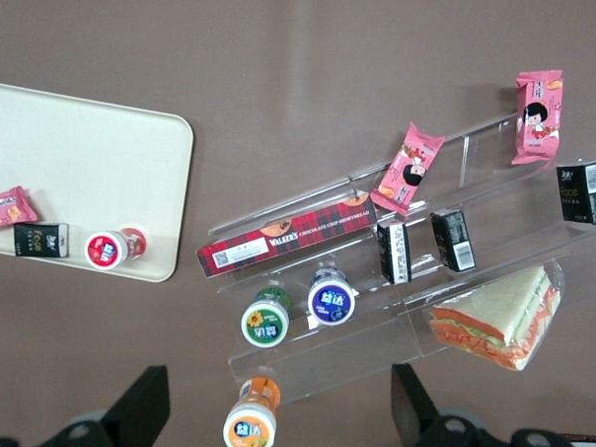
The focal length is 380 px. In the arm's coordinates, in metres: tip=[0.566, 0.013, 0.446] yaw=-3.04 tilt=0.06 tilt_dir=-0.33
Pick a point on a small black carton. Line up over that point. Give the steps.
Small black carton: at (392, 231)
Where the gripper would land: (316, 242)
Error right in the picture ≈ 0.095 m
Error up in the picture ≈ 0.027 m
Picture right, in the arm's axes = (cos(yaw), sin(yaw)) = (cos(-3.04), sin(-3.04)) = (-0.995, -0.101)
Picture up, in the arm's axes = (-sin(yaw), cos(yaw)) = (0.101, -0.995)
Move = error right × picture right + error up × picture up = 0.095 × (-0.995, -0.101) + 0.027 × (0.101, -0.995) = (-0.092, -0.036) m
New position = tip + move = (0.566, 0.013) + (-0.092, -0.036) = (0.474, -0.023) m
Distance to move = √((-0.092)² + (-0.036)²) = 0.099 m
Already lined up (within 0.02 m)? 0.099 ≥ 0.02, so no
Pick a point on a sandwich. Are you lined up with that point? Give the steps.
Sandwich: at (498, 321)
Where the gripper would land: (316, 242)
Error right in the picture ≈ 0.183 m
Error up in the picture ≈ -0.054 m
Picture right, in the arm's axes = (cos(yaw), sin(yaw)) = (cos(-3.04), sin(-3.04)) = (-0.995, -0.101)
Picture up, in the arm's axes = (-sin(yaw), cos(yaw)) = (0.101, -0.995)
Move = error right × picture right + error up × picture up = 0.183 × (-0.995, -0.101) + (-0.054) × (0.101, -0.995) = (-0.188, 0.035) m
New position = tip + move = (0.566, 0.013) + (-0.188, 0.035) = (0.378, 0.048) m
Distance to move = √((-0.188)² + 0.035²) = 0.191 m
Lined up (within 0.02 m)? 0.191 ≥ 0.02, so no
